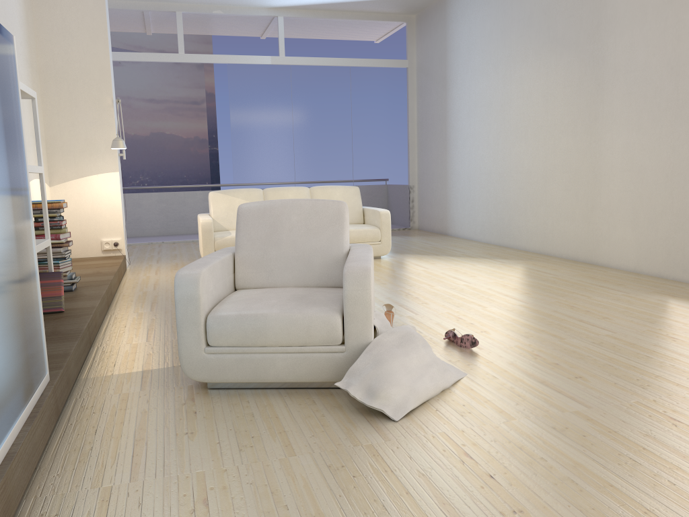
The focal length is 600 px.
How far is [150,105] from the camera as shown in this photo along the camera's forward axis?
14493mm

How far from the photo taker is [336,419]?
2434 mm

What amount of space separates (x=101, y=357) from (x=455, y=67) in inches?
274

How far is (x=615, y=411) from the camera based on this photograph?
7.99 feet

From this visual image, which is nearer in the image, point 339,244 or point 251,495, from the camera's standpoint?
point 251,495

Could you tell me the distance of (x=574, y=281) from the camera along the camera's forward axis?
5.27 metres

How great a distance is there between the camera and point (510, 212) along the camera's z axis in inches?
298

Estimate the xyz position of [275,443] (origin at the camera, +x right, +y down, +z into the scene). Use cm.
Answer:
(-26, 69, 223)

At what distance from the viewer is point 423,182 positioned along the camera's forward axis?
10073mm

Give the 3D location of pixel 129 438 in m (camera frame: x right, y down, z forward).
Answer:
(-0.83, 0.70, 2.31)

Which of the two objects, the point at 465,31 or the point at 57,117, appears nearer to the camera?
the point at 57,117

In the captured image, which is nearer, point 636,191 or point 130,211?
point 636,191

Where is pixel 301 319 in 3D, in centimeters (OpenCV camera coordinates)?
(-20, 28, 272)

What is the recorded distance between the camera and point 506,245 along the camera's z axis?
25.3 feet

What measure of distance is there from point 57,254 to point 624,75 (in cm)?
517

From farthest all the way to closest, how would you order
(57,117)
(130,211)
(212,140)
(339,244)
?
(212,140) > (130,211) > (57,117) > (339,244)

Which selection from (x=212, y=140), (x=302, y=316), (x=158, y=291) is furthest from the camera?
(x=212, y=140)

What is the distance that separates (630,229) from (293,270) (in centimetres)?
381

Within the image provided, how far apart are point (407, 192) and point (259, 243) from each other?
731 centimetres

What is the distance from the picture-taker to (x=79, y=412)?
258 cm

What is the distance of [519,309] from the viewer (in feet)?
13.9

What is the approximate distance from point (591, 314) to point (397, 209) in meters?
6.45

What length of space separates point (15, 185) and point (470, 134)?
7.07 meters
